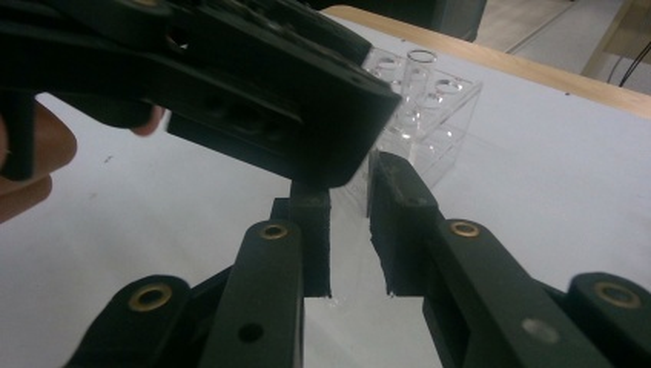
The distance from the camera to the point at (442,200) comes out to 9.6 inches.
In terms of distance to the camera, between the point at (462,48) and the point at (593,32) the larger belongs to the point at (593,32).
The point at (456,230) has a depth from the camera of 2.9 inches.
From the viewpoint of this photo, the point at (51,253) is 8.4 inches away.
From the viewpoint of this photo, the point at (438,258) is 2.8 inches away.
